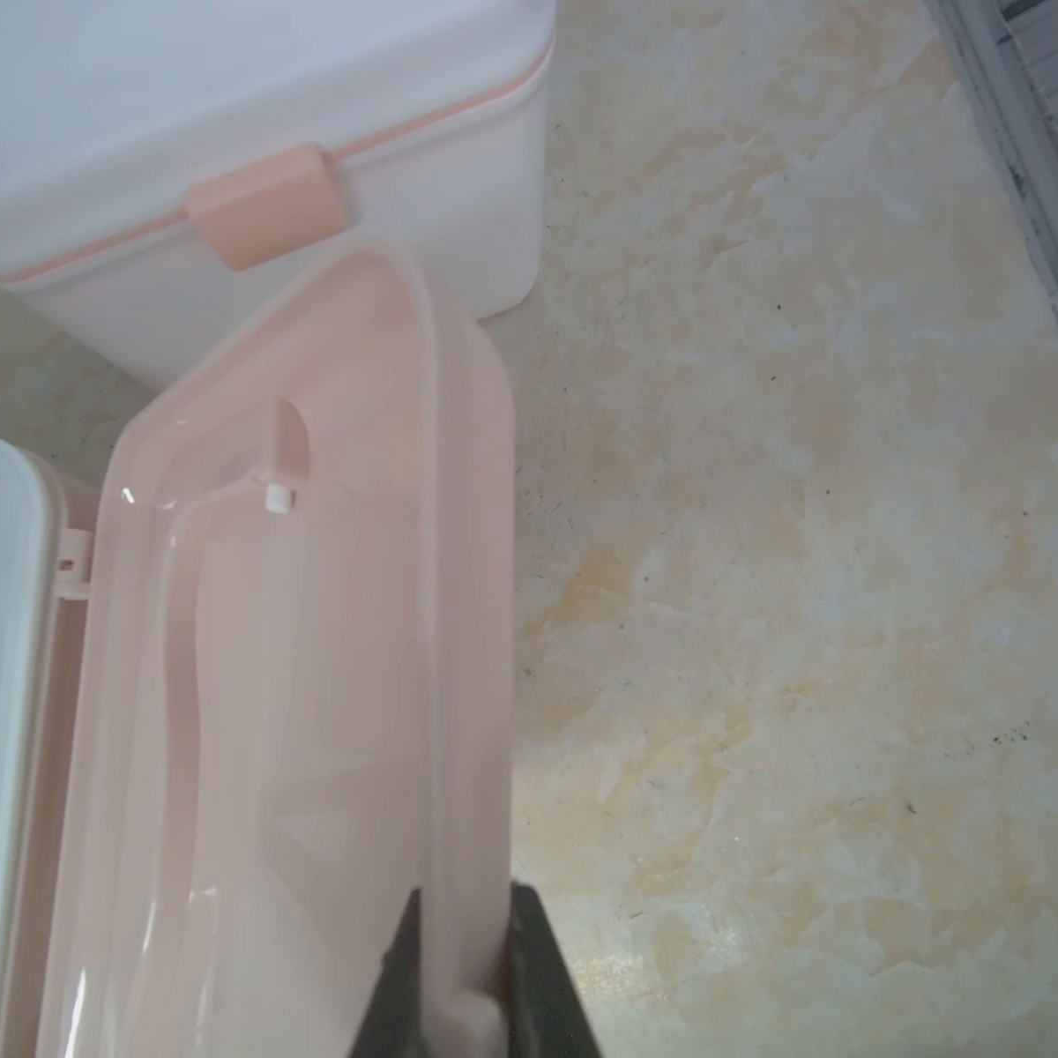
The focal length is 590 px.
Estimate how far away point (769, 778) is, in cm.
27.1
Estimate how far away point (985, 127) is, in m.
0.31
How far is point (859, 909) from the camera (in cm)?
26.1
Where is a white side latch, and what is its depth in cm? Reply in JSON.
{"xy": [72, 538], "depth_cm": 18.1}
